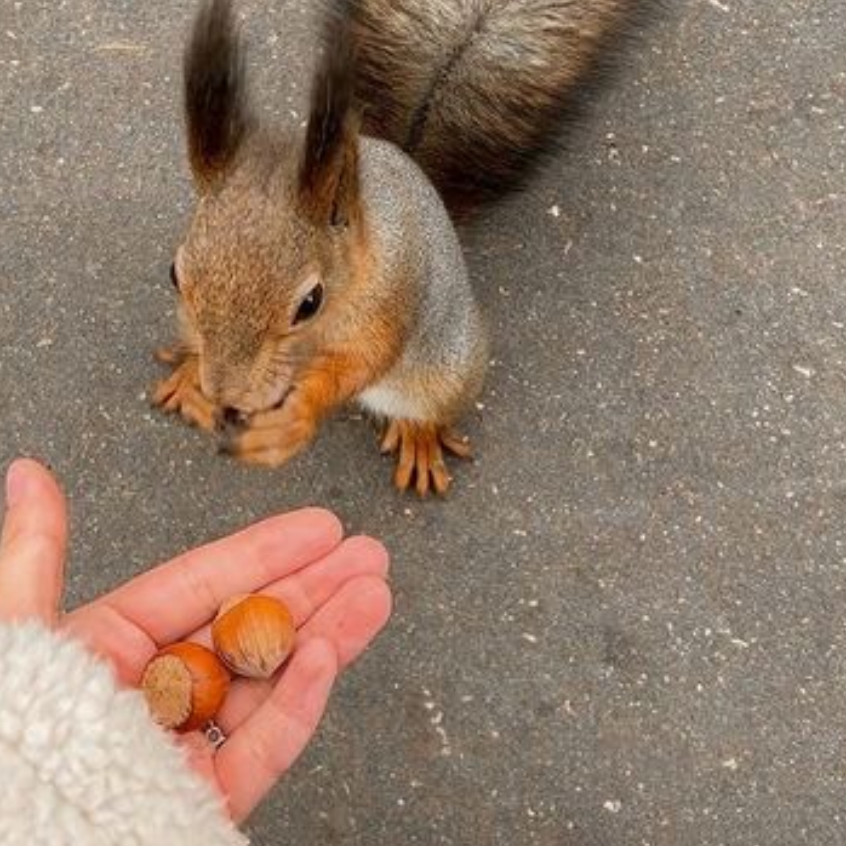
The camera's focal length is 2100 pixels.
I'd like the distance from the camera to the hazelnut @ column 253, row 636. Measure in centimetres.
~54 cm.

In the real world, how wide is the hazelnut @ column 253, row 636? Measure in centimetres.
~2 cm.

